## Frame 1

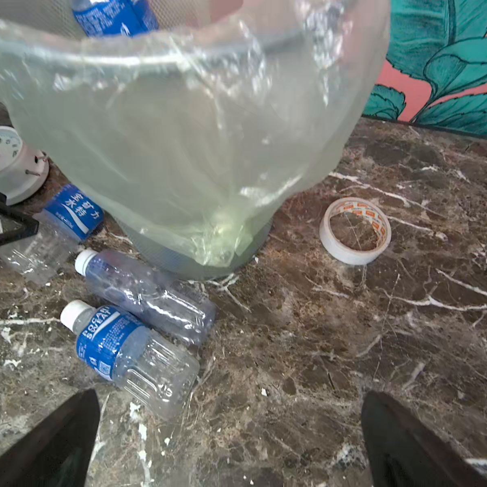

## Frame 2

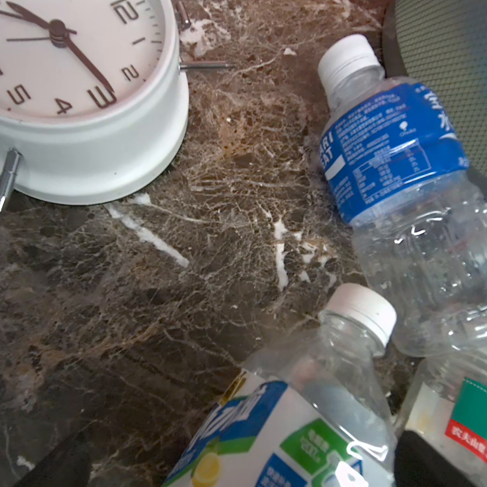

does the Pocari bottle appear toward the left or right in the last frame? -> Right.
